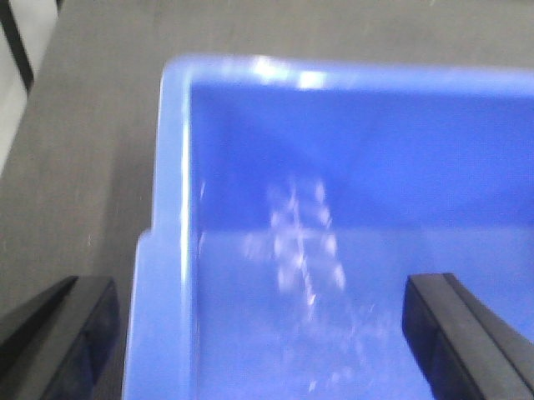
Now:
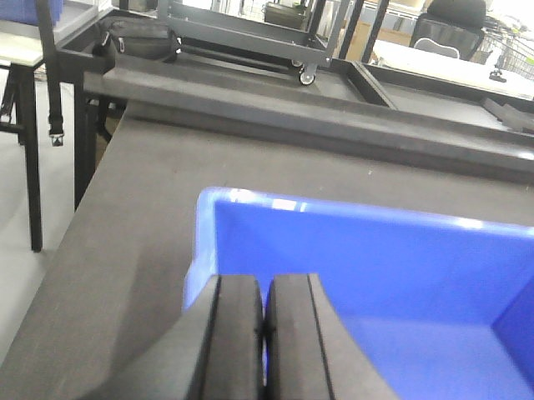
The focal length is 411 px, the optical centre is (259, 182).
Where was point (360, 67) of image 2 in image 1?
out of view
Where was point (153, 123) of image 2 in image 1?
out of view
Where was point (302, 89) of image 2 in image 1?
out of view
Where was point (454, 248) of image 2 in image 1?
out of view
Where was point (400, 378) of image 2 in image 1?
hidden
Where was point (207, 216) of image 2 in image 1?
[177, 115]
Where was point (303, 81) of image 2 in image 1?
out of view
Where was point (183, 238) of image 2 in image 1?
hidden
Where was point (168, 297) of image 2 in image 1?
hidden
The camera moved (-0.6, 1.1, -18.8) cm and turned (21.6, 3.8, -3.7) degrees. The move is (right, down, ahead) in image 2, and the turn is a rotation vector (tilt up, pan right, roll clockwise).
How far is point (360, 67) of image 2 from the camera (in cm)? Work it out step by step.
In image 1: out of view, so can't triangulate
Estimated depth ≈ 191.1 cm
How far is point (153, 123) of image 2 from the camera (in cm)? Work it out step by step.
In image 1: out of view, so can't triangulate
Estimated depth ≈ 91.5 cm
